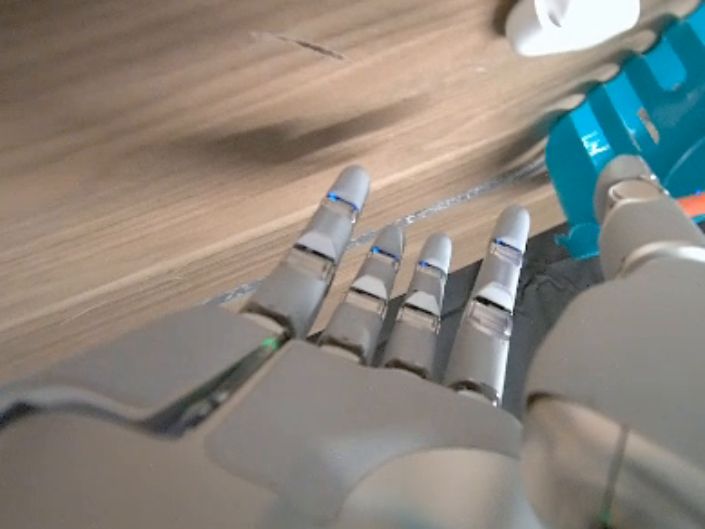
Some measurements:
Judging from the image, how far is the spot at (256, 250) from the spot at (154, 67) (metres)? Digits only.
0.154

What depth does the camera see the spot at (129, 187) at (metres)? Digits only.
0.203

From this vantage point, how far off is the spot at (0, 214) (metres)? Digits only.
0.195

So how far away from us is the spot at (223, 31) in this picture (metres)? Digits only.
0.149

distance from camera to the spot at (154, 67) (metres)? Digits only.
0.155

Compute the depth of the spot at (158, 37) in camera coordinates. Measure in metres. Digits only.
0.145

i need the depth for the spot at (203, 287)
Measure in metres. Digits only.
0.324

